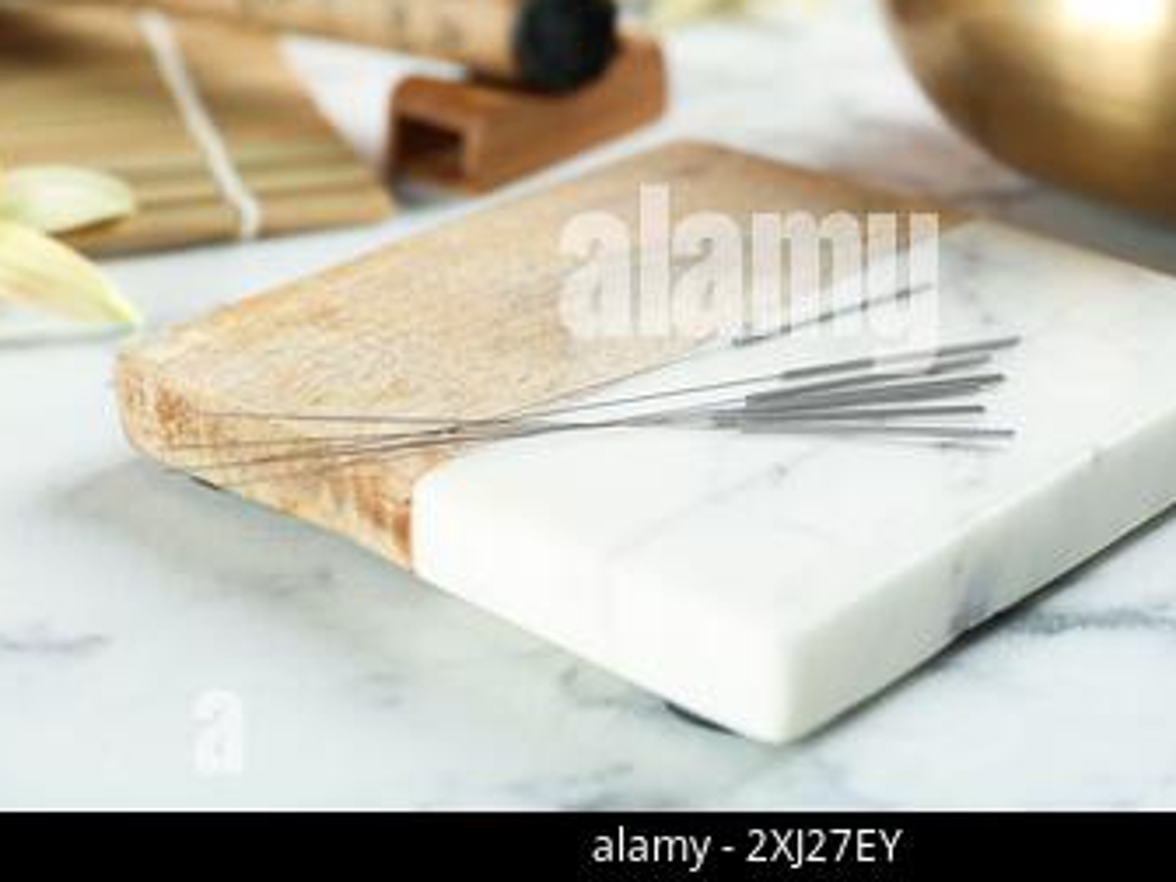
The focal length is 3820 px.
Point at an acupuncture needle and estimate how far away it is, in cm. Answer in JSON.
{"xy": [649, 418], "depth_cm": 43.8}
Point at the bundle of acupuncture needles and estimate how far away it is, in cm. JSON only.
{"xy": [687, 407], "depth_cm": 44.2}
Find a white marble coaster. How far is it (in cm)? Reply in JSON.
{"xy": [869, 519], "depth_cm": 41.8}
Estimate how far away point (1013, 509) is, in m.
0.42
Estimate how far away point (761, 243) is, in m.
0.49
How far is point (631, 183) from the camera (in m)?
0.50
